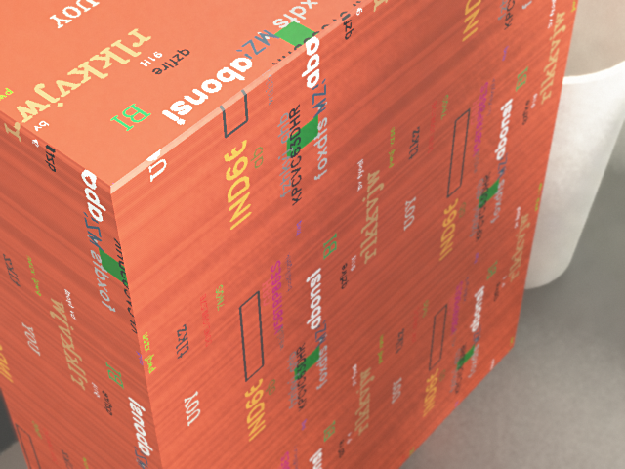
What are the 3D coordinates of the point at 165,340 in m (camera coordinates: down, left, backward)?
(0.021, 0.029, -0.245)

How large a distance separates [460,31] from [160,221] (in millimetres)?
94

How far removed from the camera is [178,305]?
24.2cm

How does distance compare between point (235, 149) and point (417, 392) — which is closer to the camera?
point (235, 149)

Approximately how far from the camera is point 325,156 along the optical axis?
0.259 metres

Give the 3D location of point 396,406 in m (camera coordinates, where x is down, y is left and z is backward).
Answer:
(0.052, -0.026, -0.372)

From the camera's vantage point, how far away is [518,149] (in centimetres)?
34.3

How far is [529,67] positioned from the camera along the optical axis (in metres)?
0.321

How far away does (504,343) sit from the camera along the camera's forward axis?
16.77 inches

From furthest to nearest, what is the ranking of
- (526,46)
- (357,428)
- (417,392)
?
(417,392)
(357,428)
(526,46)

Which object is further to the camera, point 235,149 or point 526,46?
point 526,46

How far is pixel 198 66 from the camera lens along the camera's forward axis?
0.746 feet

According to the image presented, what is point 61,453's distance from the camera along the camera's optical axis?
0.321 metres

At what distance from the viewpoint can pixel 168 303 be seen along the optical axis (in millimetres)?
239

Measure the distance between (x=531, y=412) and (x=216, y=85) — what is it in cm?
23.3

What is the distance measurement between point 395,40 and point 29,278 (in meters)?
0.092

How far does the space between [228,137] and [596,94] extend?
0.596 feet

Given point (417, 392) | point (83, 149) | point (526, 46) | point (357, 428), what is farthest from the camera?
point (417, 392)

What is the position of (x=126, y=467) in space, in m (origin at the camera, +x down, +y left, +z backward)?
(0.055, 0.044, -0.289)

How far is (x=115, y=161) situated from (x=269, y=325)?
0.078 meters

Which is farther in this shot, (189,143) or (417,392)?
(417,392)

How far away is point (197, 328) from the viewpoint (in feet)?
0.829

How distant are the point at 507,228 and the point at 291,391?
0.099 m
